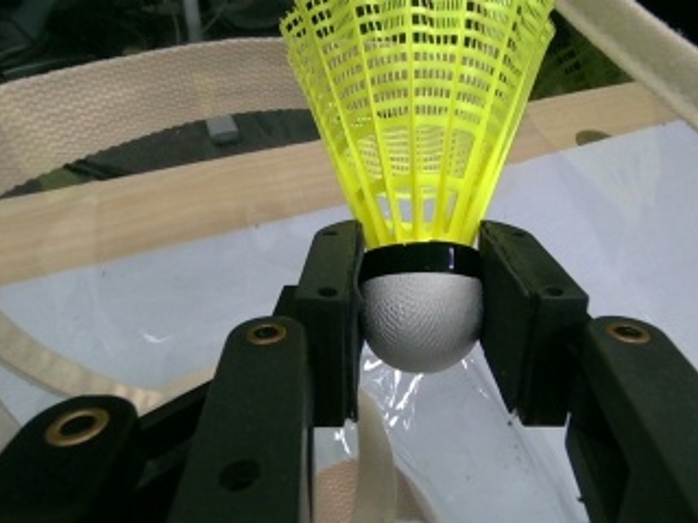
### Can you see a white rounded cork?
yes

### Where in the image do you see a yellow shuttlecock, and how far from the camera (in centimeters)? If it isn't there, say "not visible".
422,120, 9 centimetres

### How far into the scene is the surface at 114,186, counting from the camera? No need to be exact. Answer in a sentence.
It's roughly 35 centimetres from the lens.

### Looking at this photo, what's the depth of the surface at 672,64? No need to be exact. Tell me briefly.
9 centimetres or so.

